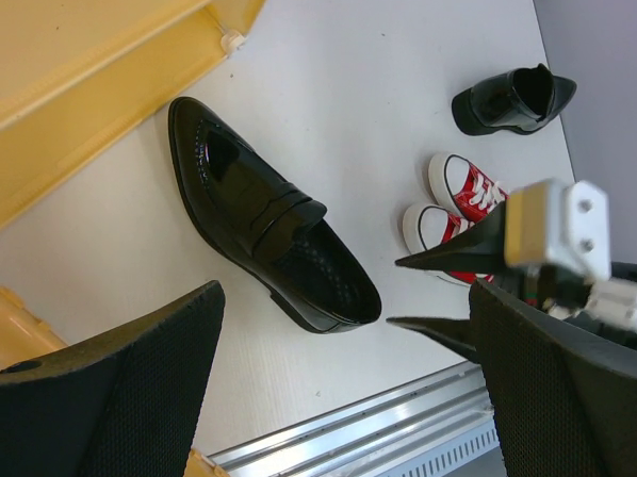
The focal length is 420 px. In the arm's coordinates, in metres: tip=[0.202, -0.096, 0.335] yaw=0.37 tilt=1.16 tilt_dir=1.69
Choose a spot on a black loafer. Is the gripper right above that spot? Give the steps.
Black loafer: at (254, 217)
Going straight down, the gripper lands at: (192, 312)
Error right in the picture ~ 0.042 m
Error up in the picture ~ 0.091 m
Picture right, in the arm's axes = (cos(yaw), sin(yaw)) = (cos(0.37), sin(0.37)) = (0.932, 0.362)
Picture up, in the arm's axes = (-sin(yaw), cos(yaw)) = (-0.362, 0.932)
Move = error right * picture right + error up * picture up = 0.042 * (0.932, 0.362) + 0.091 * (-0.362, 0.932) = (0.006, 0.100) m
Target = tip + move = (0.202, -0.096) + (0.006, 0.100) = (0.208, 0.004) m
Length of the move = sqrt(0.006**2 + 0.100**2) = 0.100 m
Lined up (within 0.02 m)? 0.100 >= 0.02, so no
